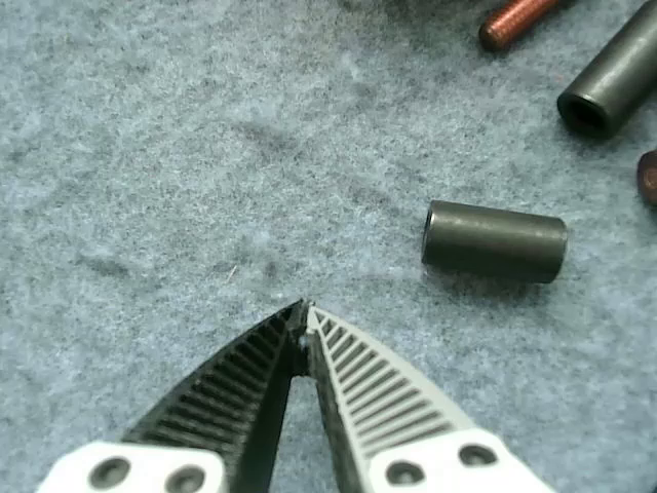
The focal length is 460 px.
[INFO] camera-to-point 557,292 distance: 130 mm
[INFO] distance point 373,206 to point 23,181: 119 mm
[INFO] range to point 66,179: 156 mm
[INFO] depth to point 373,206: 139 mm
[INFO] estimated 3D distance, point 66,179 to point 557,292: 158 mm
